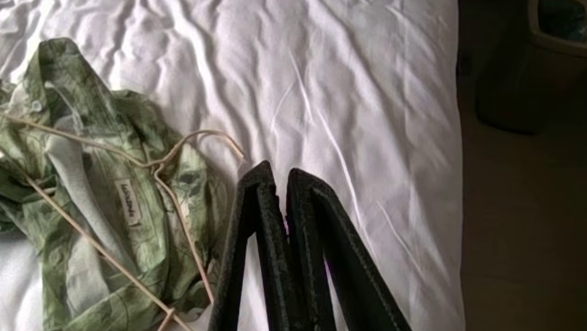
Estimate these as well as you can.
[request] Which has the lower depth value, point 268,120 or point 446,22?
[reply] point 268,120
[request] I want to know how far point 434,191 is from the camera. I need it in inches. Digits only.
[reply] 27.5
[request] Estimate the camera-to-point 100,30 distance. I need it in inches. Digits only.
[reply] 30.8
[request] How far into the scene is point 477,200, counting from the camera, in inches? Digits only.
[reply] 61.0
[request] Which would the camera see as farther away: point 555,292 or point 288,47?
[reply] point 555,292
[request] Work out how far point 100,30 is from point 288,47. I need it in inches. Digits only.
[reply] 10.1
